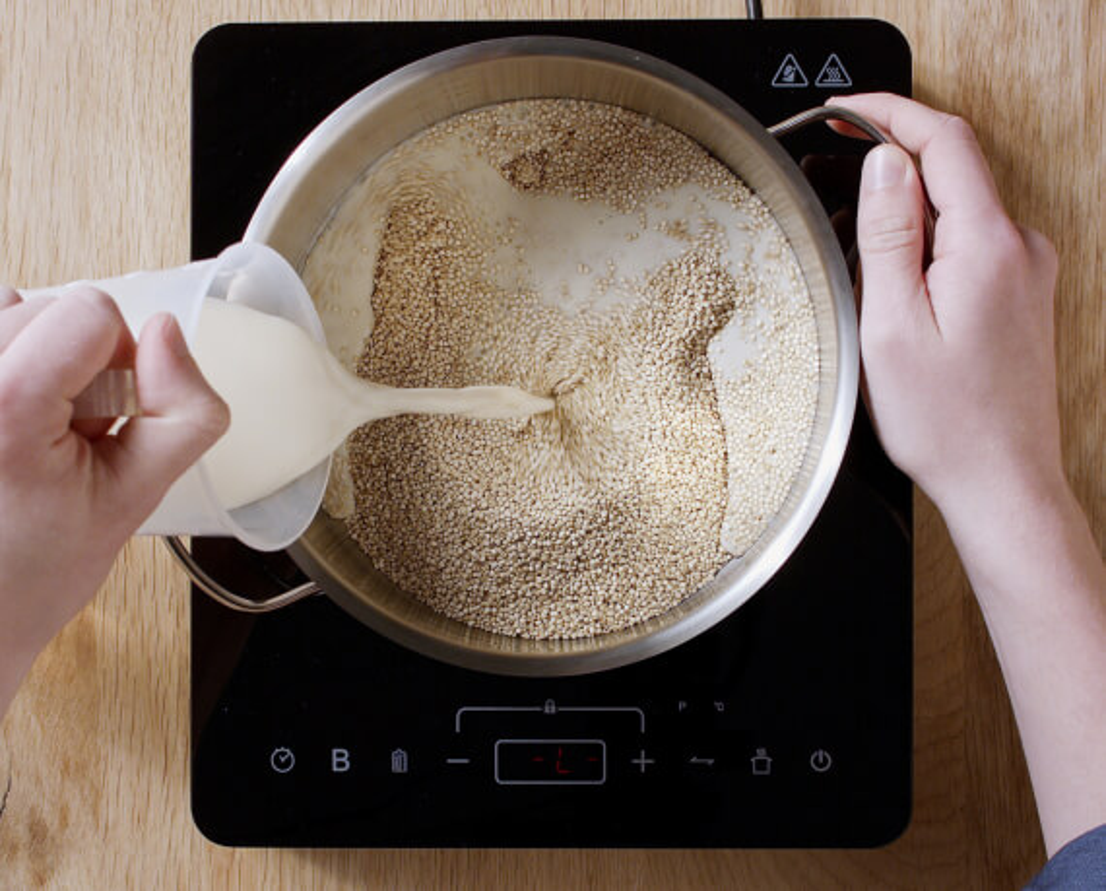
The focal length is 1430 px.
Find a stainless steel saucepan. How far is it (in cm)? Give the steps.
Location: (643, 96)
Opposite edges: (561, 37), (561, 672)
Size in pixels = 672 - 37 = 635 px
True size ≈ 24.1 cm
Distance = focal length × true size / size in pixels = 1430 × 24.1 / 635 = 54.3 cm
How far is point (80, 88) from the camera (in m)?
0.61
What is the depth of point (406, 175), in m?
0.58
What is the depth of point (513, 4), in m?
0.61
